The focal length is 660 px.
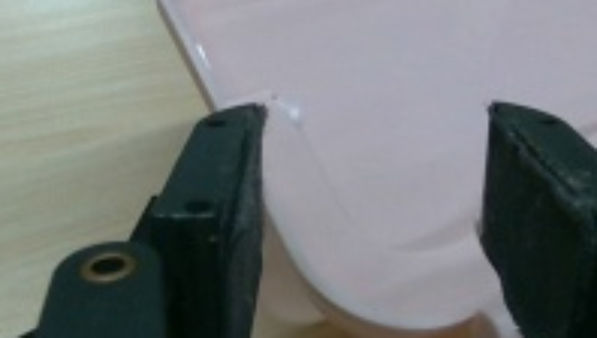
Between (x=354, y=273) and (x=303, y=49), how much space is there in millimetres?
84

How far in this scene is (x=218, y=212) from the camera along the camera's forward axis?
74 millimetres

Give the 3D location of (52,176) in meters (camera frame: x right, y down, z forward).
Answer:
(-0.099, 0.003, 0.270)

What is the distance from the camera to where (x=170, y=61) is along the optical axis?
0.308 meters

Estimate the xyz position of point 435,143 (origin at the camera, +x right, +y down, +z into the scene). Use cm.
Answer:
(4.1, -0.8, 19.3)

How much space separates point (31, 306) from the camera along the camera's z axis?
243 millimetres

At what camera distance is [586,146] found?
86 mm

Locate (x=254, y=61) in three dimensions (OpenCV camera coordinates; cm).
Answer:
(-1.4, -3.4, 20.4)

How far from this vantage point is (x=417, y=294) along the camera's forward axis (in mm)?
147

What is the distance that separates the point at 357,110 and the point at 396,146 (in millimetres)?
17

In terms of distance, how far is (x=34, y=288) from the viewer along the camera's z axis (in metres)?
0.246

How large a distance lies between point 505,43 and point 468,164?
56 millimetres

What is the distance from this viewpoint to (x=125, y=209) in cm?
26.7

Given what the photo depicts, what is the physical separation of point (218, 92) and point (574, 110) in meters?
0.112

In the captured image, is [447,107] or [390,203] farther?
[447,107]

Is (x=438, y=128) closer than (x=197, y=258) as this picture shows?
No

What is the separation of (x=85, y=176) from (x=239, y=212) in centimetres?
20.9

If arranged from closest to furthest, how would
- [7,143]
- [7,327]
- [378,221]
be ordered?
1. [378,221]
2. [7,327]
3. [7,143]

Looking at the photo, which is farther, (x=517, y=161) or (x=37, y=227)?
(x=37, y=227)

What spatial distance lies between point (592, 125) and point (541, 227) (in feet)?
0.439

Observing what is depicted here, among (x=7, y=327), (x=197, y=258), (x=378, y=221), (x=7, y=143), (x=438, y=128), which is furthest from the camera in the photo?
(x=7, y=143)

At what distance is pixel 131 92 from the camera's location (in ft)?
0.972

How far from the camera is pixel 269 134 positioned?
0.176 m
